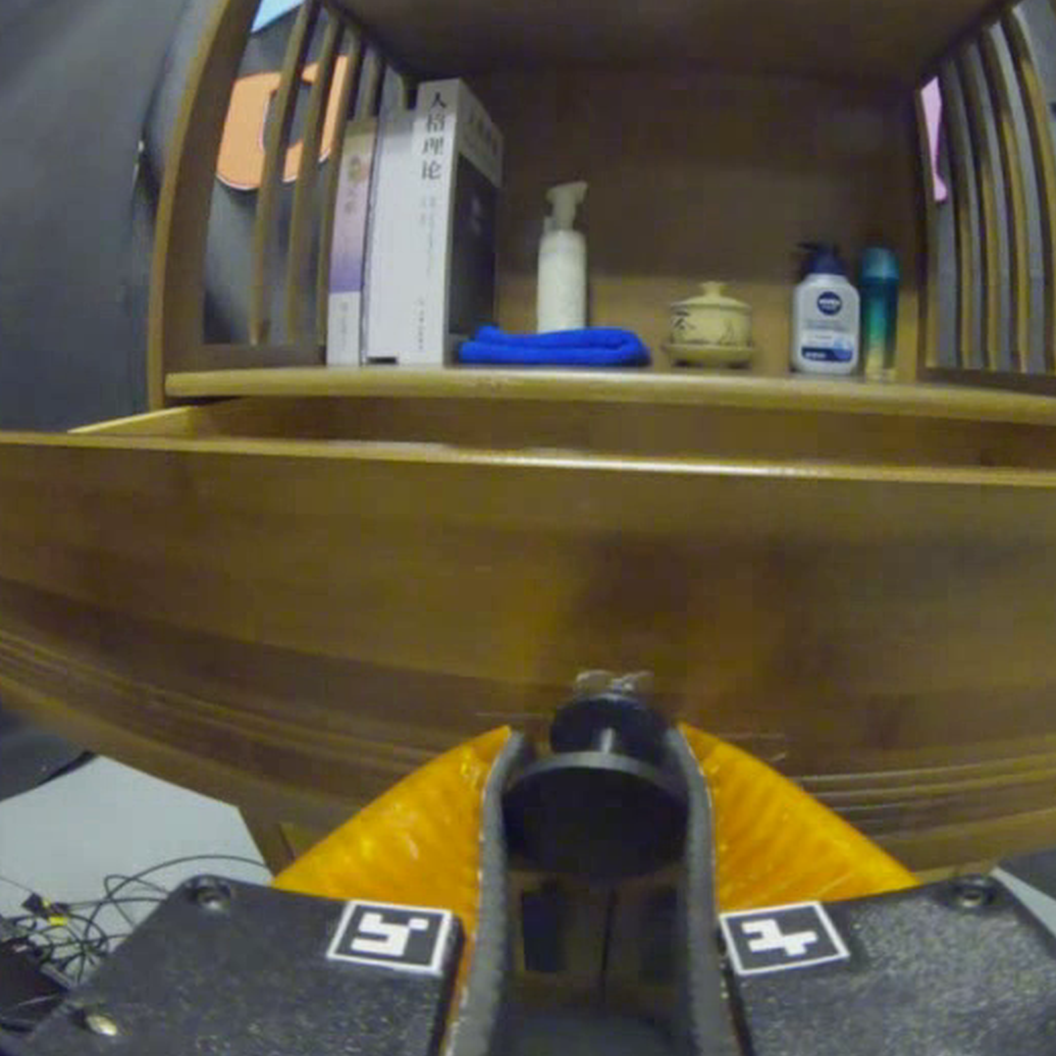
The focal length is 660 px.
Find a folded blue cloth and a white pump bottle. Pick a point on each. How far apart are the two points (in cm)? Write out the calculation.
Folded blue cloth: at (553, 345), depth ≈ 48.4 cm
White pump bottle: at (561, 259), depth ≈ 56.5 cm
Gap across the image ≈ 11.1 cm
Depth gap = 56.5 - 48.4 = 8.1 cm
Straight-line distance = √(gap across the image² + depth gap²) = √(11.1² + 8.1²) = 13.7 cm
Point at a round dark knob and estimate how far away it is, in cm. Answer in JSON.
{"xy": [600, 792], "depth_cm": 10.5}
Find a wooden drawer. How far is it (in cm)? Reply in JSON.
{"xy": [651, 588], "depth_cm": 13.8}
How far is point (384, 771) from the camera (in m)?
0.15
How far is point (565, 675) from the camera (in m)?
0.14
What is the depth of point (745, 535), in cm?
13.4
